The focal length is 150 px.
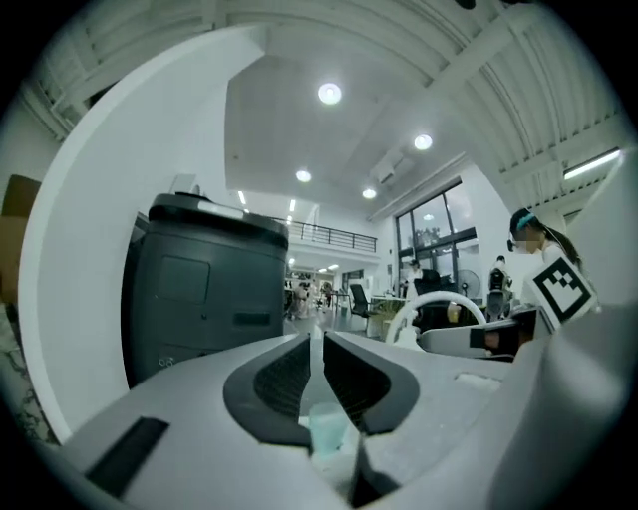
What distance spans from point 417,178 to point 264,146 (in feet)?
16.15

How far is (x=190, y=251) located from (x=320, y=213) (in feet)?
19.08

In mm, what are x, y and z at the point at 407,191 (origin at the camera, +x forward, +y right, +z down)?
(4612, 3148, -2259)

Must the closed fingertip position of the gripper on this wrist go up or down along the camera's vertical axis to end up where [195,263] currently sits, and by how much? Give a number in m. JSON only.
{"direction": "up", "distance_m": 0.031}

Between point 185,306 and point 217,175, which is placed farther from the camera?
point 217,175

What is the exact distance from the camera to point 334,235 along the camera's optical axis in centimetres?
597.2

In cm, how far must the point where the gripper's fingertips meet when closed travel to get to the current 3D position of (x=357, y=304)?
276.0

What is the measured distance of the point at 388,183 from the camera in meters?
4.62

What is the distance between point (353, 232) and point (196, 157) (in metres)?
5.68

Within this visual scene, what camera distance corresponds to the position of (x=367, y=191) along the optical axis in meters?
5.07

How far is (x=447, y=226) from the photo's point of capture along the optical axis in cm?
384.6

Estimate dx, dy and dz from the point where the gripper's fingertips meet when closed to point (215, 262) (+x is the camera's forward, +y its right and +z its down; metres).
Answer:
(0.287, -0.311, -0.033)

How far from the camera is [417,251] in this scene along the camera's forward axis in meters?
4.85

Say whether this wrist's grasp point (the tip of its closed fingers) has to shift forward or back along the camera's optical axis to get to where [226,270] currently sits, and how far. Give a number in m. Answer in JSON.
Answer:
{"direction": "forward", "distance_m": 0.303}

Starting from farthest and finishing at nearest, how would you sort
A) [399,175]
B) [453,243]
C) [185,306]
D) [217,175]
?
1. [399,175]
2. [453,243]
3. [217,175]
4. [185,306]

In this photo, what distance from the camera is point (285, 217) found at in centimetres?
563.6

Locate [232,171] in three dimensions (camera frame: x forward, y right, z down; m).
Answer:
(4.502, -3.004, -2.974)

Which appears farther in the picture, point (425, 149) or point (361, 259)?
point (361, 259)

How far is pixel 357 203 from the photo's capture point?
5.80m

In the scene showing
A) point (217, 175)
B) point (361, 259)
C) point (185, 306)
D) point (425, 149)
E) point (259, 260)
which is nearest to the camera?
point (185, 306)

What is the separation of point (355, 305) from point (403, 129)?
440.6cm

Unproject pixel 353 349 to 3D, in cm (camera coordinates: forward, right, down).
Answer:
(7.9, 2.1, 5.5)

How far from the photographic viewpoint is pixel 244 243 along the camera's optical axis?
0.45 metres

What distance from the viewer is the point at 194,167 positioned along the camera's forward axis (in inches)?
55.47

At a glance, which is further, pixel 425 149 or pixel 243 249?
pixel 425 149

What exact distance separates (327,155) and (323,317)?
15.418 feet

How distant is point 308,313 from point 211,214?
393.7cm
